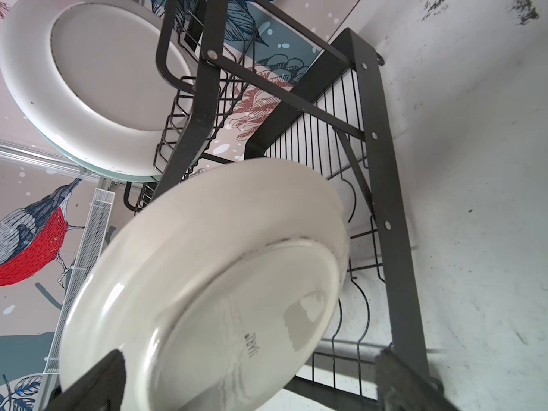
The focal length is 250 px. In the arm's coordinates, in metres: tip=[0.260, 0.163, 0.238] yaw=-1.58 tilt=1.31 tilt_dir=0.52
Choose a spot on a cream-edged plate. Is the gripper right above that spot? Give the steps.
Cream-edged plate: pixel (210, 291)
Spot straight below the gripper: (514, 363)
Error right in the image ≈ -0.012 m
Error up in the image ≈ 0.026 m
Image right, in the arm's axes = (cos(yaw), sin(yaw)) = (cos(-1.58), sin(-1.58)) = (-0.009, -1.000)
Image up, in the arm's axes = (-sin(yaw), cos(yaw)) = (1.000, -0.009)
Move = error right × image right + error up × image up = -0.012 × (-0.009, -1.000) + 0.026 × (1.000, -0.009) = (0.026, 0.012) m
Target = tip + move = (0.260, 0.163) + (0.026, 0.012) = (0.286, 0.175) m
Length of the move = √(0.026² + 0.012²) = 0.029 m
Lined up (within 0.02 m)? 0.029 ≥ 0.02, so no
